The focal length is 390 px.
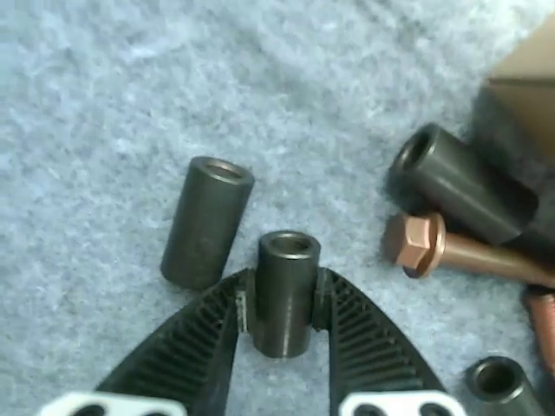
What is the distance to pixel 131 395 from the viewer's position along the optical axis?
0.07 m

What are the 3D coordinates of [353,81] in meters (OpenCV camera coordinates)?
(0.018, -0.034, 0.104)

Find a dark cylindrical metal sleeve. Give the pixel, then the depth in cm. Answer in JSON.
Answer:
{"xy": [284, 303], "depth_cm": 10.7}

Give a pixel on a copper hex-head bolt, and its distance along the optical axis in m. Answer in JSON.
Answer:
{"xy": [416, 246], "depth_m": 0.104}

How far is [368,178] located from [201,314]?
0.196ft

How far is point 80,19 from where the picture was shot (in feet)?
0.33

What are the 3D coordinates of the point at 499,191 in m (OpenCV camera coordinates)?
(0.054, -0.004, 0.099)

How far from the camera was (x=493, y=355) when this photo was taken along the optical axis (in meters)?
0.13

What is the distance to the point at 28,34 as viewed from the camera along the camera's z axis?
102 millimetres

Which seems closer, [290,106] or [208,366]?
[208,366]

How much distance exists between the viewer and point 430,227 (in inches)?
4.14

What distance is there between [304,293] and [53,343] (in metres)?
0.09

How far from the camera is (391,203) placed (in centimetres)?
11.5

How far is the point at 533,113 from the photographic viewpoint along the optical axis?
0.09m

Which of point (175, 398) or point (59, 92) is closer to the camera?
point (175, 398)

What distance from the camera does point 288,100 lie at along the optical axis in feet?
0.35

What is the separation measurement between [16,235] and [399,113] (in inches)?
4.71

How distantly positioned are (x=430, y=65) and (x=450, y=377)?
103 mm

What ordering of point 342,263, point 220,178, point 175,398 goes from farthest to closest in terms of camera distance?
point 342,263 → point 220,178 → point 175,398
